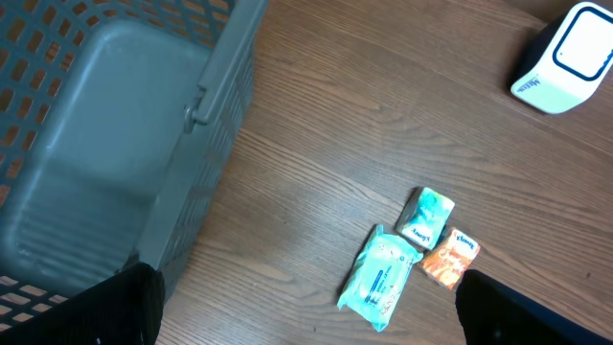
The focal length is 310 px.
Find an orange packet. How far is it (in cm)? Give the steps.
Location: (447, 260)
Endpoints: (433, 279), (467, 235)
Apparent span = sqrt((467 - 433)**2 + (279 - 235)**2) = 56 px
Actual span ~ 7.7 cm
Depth = focal length * actual span / apparent span = 310 * 7.7 / 56 = 42.6 cm
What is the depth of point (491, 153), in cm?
47.5
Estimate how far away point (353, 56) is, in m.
0.473
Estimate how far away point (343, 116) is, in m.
0.463
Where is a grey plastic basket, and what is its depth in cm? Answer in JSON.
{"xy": [126, 71], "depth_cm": 42.3}
